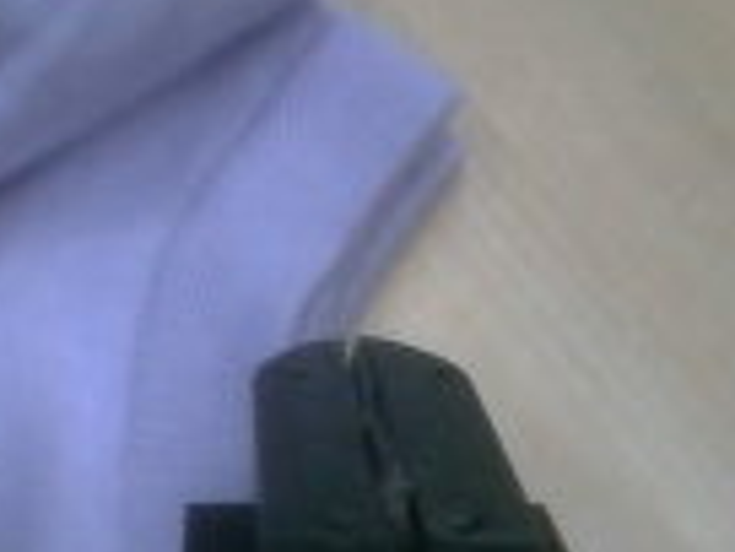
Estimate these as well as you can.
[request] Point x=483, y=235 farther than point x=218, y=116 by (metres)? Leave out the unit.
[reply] 0.022
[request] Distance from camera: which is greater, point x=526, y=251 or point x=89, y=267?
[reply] point x=526, y=251
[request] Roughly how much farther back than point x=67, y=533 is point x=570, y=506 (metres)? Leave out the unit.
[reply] 0.027
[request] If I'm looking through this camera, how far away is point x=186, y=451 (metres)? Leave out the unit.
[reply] 0.100
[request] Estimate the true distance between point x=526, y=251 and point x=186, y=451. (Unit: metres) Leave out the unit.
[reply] 0.053
